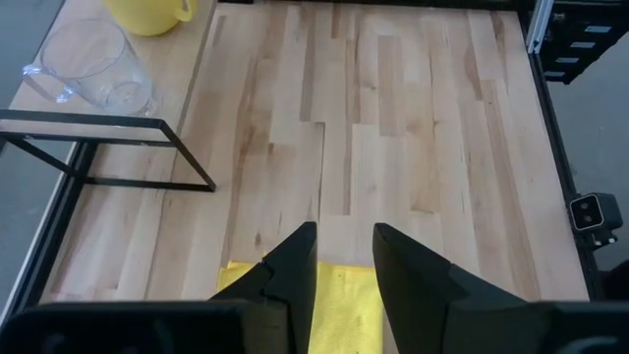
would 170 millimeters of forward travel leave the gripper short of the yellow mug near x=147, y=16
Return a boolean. true
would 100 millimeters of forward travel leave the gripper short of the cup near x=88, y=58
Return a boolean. true
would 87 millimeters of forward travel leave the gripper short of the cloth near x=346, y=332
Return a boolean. true
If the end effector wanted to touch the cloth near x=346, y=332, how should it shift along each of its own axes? The hand-frame displacement from the fingertips to the cloth near x=346, y=332 is 26 millimeters right, 259 millimeters down and 212 millimeters forward.
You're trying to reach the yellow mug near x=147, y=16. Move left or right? From what I can see, left.
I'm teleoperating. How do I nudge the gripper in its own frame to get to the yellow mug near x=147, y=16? It's 208 millimeters left, 110 millimeters up and 312 millimeters forward in the gripper's frame.
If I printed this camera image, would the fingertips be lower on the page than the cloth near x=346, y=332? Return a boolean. False.
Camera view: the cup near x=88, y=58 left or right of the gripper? The cup near x=88, y=58? left.
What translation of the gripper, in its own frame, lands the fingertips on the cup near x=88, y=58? Measured from the fingertips in the gripper's frame, the cup near x=88, y=58 lies 240 millimeters left, 62 millimeters up and 241 millimeters forward.
